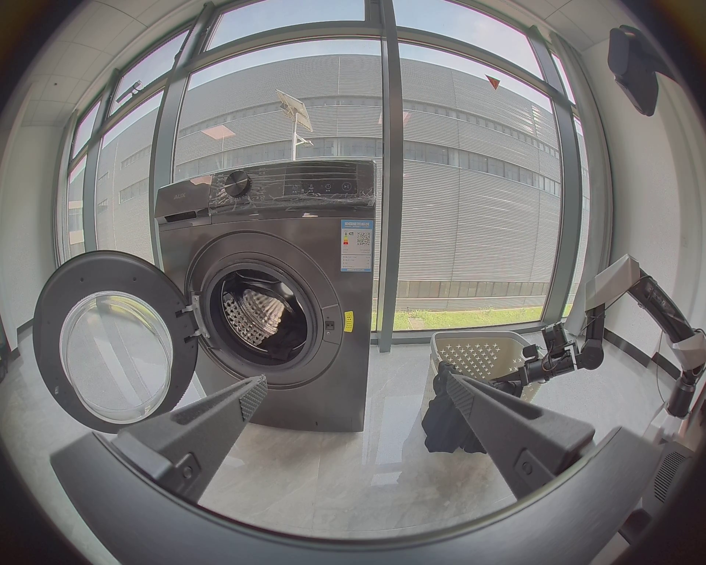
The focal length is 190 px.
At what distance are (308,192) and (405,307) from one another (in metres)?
0.937

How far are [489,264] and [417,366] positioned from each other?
0.774 m

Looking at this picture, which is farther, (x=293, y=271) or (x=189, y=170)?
(x=189, y=170)

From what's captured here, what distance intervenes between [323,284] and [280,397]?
405mm

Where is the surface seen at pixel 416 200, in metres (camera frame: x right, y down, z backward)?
(0.337, -0.434, -0.940)

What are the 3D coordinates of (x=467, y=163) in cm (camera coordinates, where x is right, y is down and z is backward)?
(64.5, -67.0, -86.6)

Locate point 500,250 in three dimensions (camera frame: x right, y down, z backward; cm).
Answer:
(94.9, -20.4, -103.0)

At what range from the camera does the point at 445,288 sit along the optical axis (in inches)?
43.37

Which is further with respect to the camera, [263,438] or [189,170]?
[189,170]

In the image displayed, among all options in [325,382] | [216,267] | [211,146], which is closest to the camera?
[216,267]

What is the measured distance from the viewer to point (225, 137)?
0.839 metres

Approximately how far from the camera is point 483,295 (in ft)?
3.692

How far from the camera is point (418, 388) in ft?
2.629

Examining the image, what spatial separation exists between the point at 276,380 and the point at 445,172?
1217mm

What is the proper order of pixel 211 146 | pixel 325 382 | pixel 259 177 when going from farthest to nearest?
pixel 211 146 → pixel 325 382 → pixel 259 177

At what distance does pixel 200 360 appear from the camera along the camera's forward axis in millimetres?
489

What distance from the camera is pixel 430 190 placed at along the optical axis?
36.35 inches

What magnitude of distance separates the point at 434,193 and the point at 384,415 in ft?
3.592

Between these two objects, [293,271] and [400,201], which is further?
[400,201]

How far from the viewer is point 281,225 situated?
384mm

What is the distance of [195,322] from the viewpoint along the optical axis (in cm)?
44.8

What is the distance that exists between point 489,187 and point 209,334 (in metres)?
1.489

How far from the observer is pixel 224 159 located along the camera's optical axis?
2.874 ft
